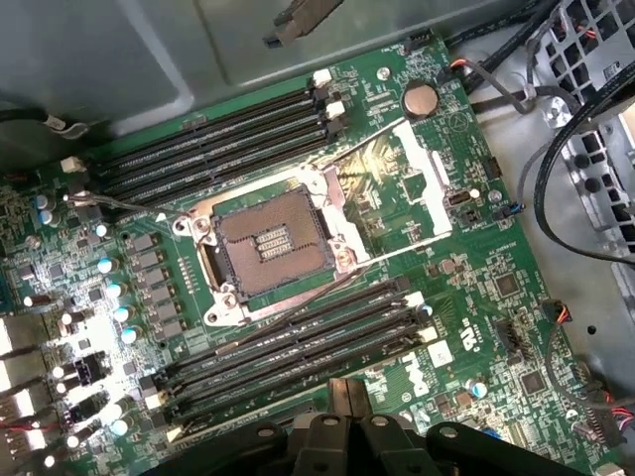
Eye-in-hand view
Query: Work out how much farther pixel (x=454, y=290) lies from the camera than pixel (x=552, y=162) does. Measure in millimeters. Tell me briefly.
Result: 62 mm more distance.
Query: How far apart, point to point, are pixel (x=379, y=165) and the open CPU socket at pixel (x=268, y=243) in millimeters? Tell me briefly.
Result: 82 mm
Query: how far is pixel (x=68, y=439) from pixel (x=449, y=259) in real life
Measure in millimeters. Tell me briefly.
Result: approx 233 mm
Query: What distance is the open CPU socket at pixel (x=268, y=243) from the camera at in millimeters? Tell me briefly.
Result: 228 mm or so.
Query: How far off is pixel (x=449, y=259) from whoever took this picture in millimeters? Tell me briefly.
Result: That's 232 mm.
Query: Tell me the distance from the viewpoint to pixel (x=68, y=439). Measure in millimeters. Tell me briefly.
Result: 206 mm.
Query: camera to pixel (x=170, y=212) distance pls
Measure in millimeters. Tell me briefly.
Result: Around 213 mm.
